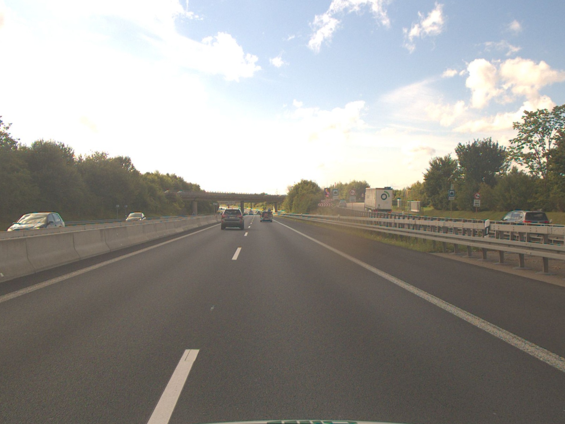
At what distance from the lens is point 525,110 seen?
2185 inches

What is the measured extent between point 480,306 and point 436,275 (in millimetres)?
4676

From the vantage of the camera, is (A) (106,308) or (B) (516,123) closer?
(A) (106,308)

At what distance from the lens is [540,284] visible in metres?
12.3

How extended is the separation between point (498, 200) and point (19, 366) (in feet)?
207

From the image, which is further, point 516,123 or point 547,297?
point 516,123

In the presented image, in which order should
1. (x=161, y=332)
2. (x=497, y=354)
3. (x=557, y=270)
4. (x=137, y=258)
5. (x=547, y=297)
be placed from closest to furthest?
(x=497, y=354) < (x=161, y=332) < (x=547, y=297) < (x=557, y=270) < (x=137, y=258)

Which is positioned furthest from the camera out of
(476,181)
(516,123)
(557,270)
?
(476,181)

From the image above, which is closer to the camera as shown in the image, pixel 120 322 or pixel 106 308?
pixel 120 322

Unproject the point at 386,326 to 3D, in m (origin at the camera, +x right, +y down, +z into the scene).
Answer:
(1.40, 1.47, 7.68)

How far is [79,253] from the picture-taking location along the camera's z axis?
56.0 feet

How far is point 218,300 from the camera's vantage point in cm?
974

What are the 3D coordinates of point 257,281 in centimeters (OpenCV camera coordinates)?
(-55, 146, 1257)

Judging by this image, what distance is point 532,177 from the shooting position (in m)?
57.9

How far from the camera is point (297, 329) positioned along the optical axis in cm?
752

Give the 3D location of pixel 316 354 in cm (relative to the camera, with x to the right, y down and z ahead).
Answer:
(37, 146, 611)

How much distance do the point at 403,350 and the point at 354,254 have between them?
46.5 ft

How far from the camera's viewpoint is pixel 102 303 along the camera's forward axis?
9396 millimetres

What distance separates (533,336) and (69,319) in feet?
20.5

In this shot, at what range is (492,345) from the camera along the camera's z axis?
6633mm

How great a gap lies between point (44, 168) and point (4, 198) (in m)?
17.9

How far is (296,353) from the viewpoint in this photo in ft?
20.4

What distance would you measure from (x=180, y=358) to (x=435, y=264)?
1223 cm
